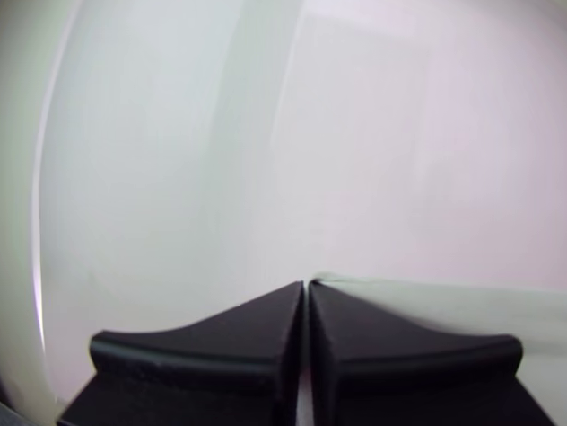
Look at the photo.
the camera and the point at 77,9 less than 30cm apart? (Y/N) N
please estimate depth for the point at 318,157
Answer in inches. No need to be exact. 24in
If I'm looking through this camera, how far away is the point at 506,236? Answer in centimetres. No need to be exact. 61cm
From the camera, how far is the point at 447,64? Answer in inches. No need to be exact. 22in
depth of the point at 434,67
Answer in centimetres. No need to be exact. 56cm
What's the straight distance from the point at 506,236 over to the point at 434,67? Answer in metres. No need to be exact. 0.44m
